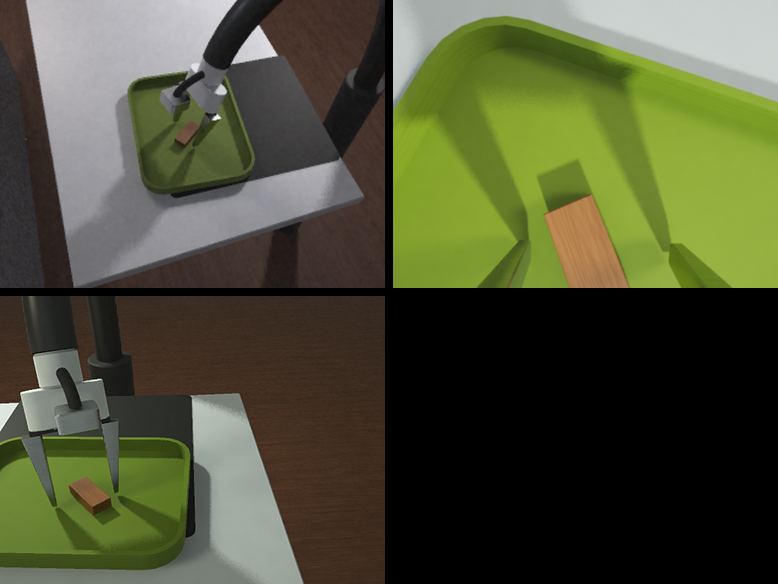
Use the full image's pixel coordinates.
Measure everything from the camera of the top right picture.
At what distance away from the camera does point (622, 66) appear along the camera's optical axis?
122 millimetres

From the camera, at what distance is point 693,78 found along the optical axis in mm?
114

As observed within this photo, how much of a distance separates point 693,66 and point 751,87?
0.039m

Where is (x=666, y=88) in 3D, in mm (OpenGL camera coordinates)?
(48, 33, -125)

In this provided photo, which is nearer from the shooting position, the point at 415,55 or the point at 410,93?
the point at 410,93

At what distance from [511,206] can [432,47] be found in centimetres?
12.5

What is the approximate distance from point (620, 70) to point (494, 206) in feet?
0.354

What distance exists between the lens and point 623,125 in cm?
12.9

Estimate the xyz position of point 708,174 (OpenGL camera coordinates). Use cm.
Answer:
(7.1, -1.8, -12.2)

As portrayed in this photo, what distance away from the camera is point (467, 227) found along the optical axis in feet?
0.383

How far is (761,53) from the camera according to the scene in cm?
14.3

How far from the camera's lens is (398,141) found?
0.114 metres

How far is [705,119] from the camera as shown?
129 mm

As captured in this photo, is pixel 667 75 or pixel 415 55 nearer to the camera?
pixel 667 75

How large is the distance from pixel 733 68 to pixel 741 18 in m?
0.041

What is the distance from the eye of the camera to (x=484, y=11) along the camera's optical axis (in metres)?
0.153
